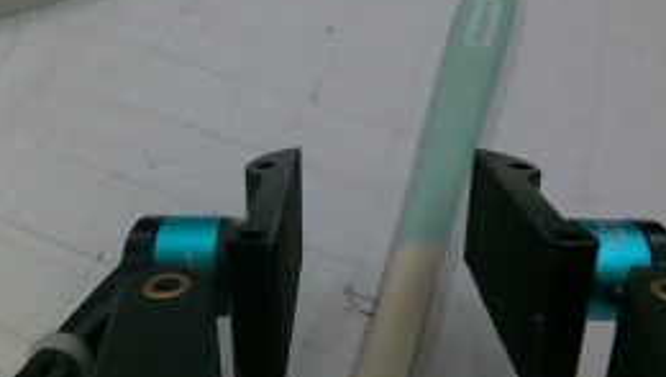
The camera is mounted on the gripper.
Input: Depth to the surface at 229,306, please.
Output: 7.5 cm.
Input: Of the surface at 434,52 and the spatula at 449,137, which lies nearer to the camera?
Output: The spatula at 449,137.
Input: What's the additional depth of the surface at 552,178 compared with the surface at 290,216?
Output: 4.6 cm.
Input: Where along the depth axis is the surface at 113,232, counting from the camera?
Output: 12.1 cm.
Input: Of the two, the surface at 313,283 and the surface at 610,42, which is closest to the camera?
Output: The surface at 313,283.
